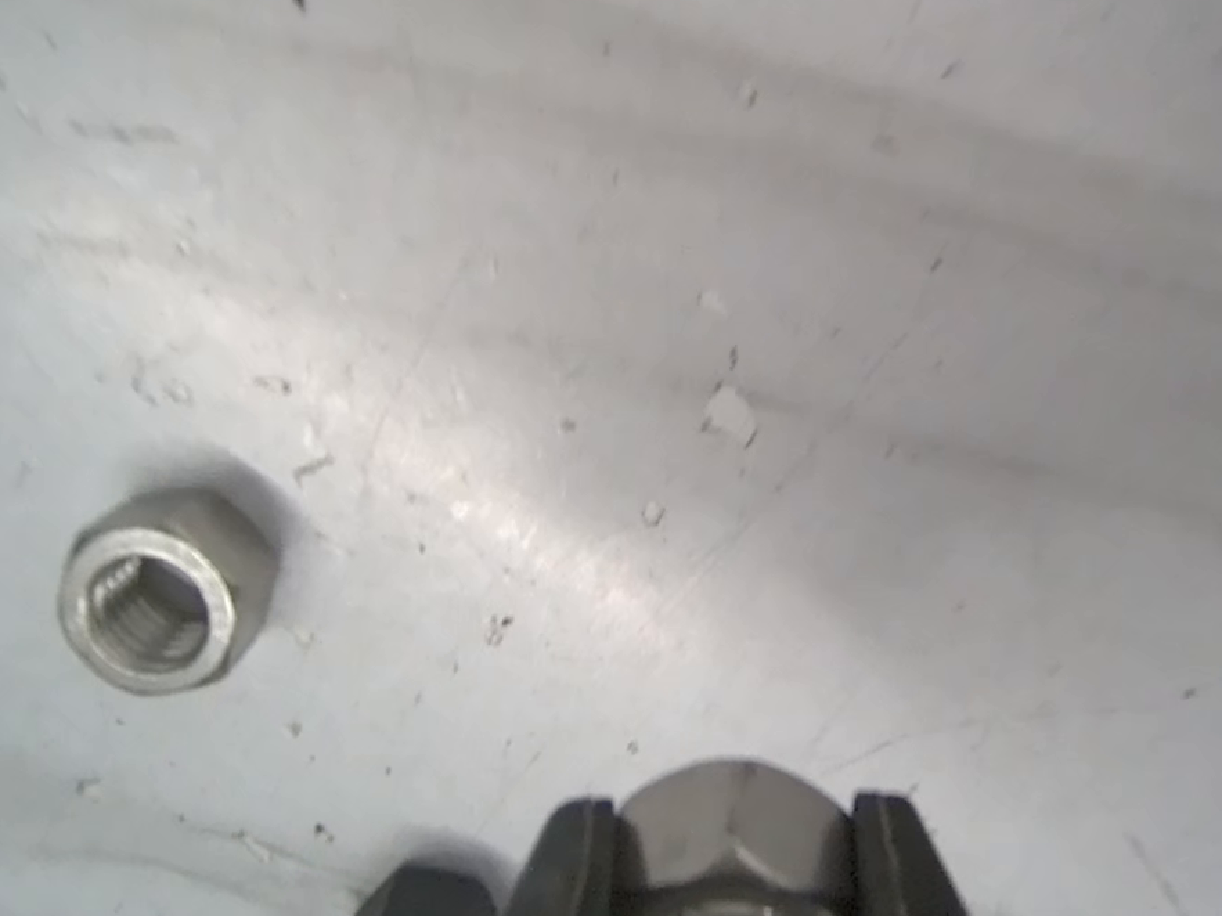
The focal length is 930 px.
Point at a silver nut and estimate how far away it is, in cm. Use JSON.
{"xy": [173, 568], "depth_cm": 13.6}
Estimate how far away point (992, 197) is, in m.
0.131
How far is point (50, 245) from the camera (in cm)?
12.7
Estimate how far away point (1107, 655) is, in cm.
14.6
